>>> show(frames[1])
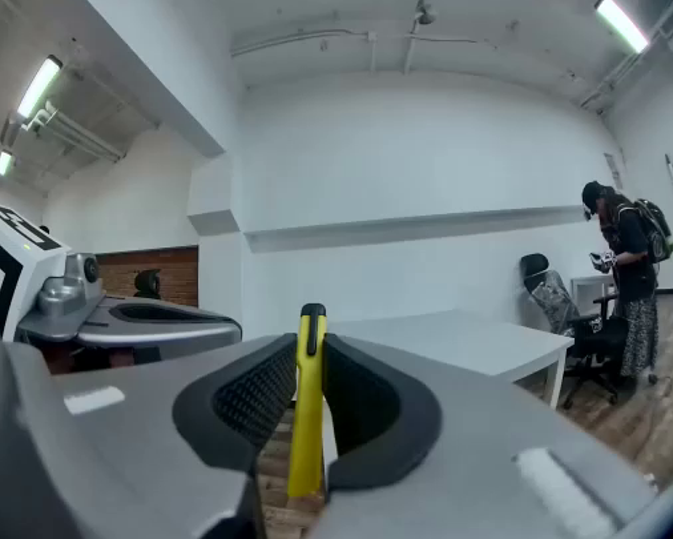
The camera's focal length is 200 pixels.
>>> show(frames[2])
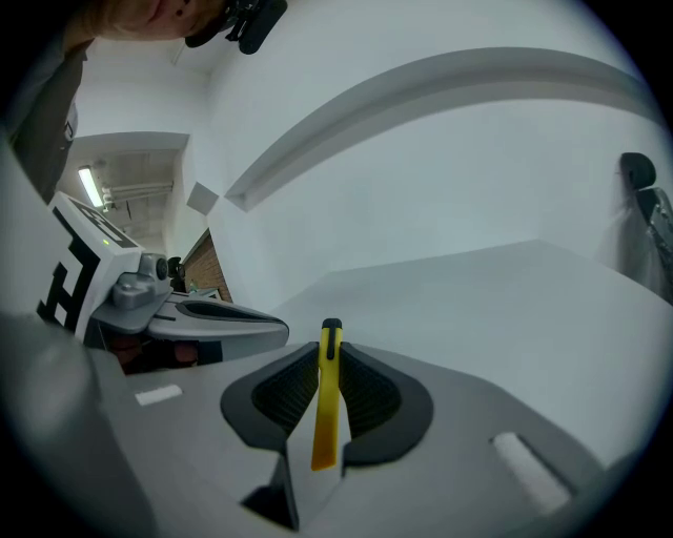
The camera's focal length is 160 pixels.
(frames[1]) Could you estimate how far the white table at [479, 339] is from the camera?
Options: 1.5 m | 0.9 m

1.5 m

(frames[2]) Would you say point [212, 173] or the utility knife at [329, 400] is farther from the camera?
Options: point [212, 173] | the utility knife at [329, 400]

point [212, 173]

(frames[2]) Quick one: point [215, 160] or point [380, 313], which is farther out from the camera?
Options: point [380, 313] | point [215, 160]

point [215, 160]

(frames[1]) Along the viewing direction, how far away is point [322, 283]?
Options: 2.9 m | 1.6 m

1.6 m

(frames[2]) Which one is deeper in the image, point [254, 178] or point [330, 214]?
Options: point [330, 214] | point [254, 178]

point [254, 178]

